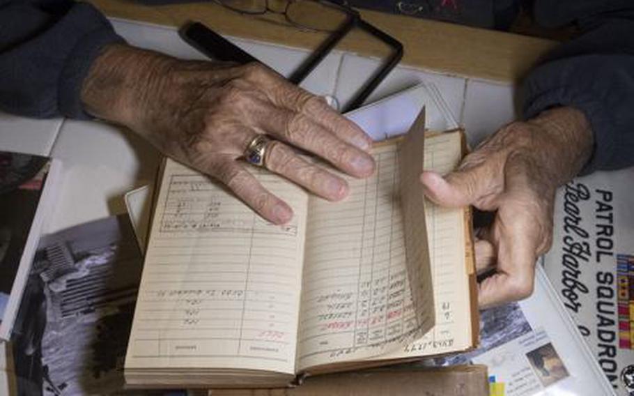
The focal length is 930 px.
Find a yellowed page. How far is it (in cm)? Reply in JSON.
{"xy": [356, 271], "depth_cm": 69.4}
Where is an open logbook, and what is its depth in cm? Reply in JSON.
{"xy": [303, 275], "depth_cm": 71.2}
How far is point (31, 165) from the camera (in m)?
0.87
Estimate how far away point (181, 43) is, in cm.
98.2
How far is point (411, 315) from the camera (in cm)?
64.5
